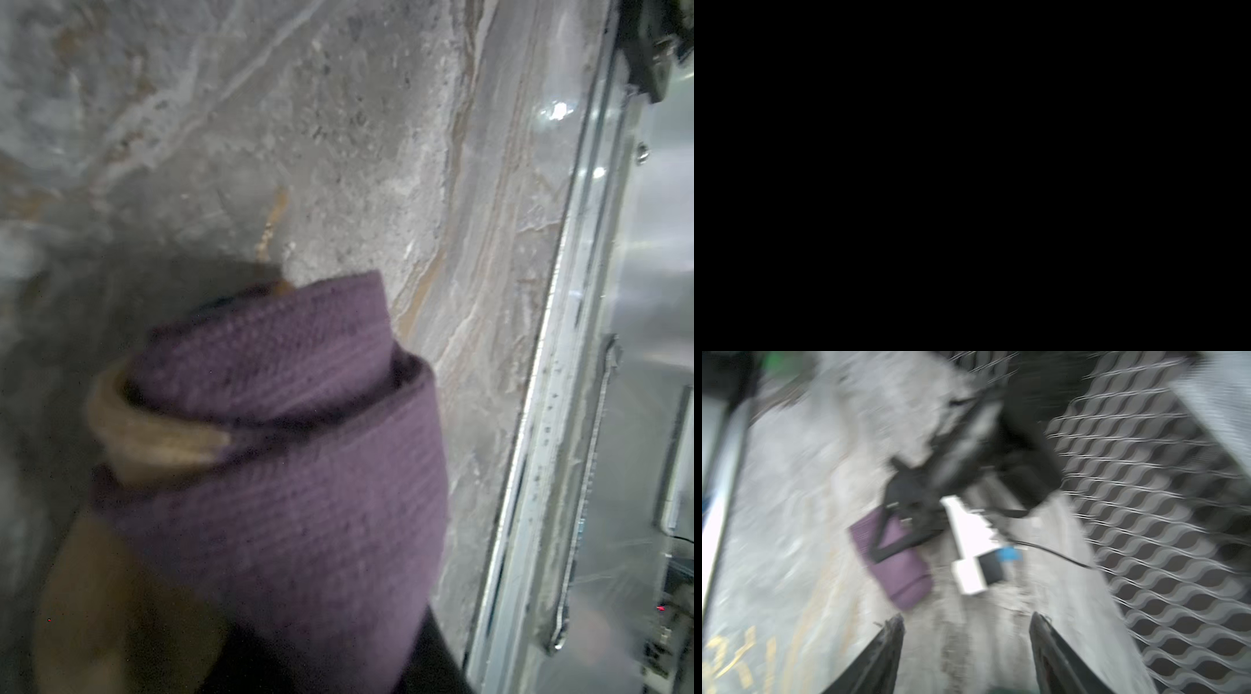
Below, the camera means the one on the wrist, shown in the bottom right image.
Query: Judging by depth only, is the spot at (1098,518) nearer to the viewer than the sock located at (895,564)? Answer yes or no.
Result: No
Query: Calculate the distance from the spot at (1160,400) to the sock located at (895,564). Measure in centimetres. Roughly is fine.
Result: 72 centimetres
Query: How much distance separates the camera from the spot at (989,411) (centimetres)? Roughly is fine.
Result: 18 centimetres
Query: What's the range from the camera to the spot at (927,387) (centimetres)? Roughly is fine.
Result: 43 centimetres
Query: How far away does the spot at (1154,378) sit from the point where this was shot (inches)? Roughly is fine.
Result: 19 inches
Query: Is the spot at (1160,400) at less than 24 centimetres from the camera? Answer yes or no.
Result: No
